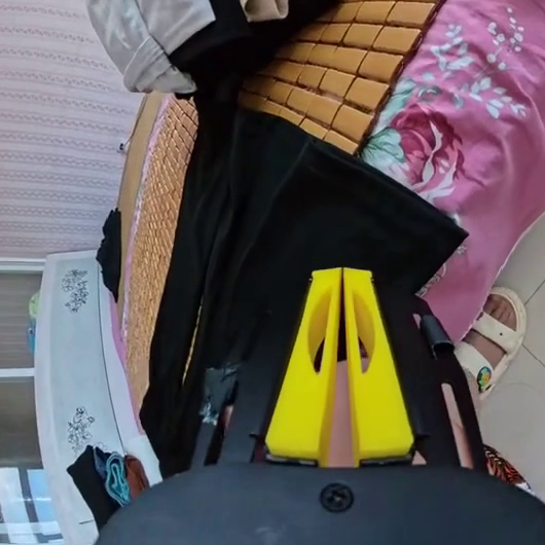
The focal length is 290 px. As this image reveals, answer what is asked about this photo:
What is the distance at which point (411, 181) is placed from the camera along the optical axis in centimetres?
21.1

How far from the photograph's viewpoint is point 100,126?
6.332ft

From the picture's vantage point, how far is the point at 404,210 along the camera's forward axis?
0.205m

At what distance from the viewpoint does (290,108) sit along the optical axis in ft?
1.044

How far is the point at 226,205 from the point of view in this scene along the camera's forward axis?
421mm

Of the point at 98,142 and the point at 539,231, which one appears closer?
the point at 539,231

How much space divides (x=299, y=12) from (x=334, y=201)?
10.13 inches

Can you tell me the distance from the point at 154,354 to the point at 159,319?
104mm

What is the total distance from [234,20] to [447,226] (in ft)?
1.073

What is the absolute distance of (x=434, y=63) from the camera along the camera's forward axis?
171 millimetres

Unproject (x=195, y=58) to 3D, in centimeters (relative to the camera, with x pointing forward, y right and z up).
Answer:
(31.5, -11.3, 27.0)

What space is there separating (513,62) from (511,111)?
42mm

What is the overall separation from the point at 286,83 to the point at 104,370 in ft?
6.779

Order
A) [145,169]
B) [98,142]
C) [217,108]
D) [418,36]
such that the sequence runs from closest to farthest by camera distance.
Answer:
[418,36], [217,108], [145,169], [98,142]

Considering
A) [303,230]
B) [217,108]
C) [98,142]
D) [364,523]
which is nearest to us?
[364,523]

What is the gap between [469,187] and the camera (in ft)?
0.642

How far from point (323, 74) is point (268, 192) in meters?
0.147

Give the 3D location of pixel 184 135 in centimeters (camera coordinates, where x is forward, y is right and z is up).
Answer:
(70.4, -24.1, 34.8)

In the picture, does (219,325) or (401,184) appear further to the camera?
(219,325)

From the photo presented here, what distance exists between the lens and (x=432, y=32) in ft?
0.547

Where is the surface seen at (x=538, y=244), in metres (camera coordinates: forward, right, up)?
(0.515, 0.649, 0.072)

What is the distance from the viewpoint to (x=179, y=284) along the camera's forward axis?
2.067 feet

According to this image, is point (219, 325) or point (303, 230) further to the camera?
point (219, 325)
